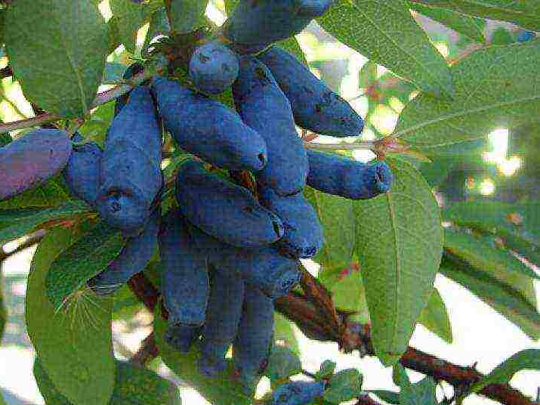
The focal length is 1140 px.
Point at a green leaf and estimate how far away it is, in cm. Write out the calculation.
Position in the image: (397, 257)
Opposite edges: (390, 363), (405, 162)
Apparent size = sqrt((405 - 390)**2 + (363 - 162)**2) = 202 px
Physical size ~ 4.8 cm
Depth = focal length * physical size / apparent size = 1140 * 4.8 / 202 = 27.1 cm
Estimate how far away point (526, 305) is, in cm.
35.3
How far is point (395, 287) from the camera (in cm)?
27.4
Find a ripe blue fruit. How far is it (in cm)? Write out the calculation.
Position in the image: (131, 163)
Opposite edges: (121, 228), (143, 88)
Apparent size = sqrt((143 - 121)**2 + (228 - 88)**2) = 142 px
Physical size ~ 2.5 cm
Depth = focal length * physical size / apparent size = 1140 * 2.5 / 142 = 20.1 cm
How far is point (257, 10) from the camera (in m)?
0.192
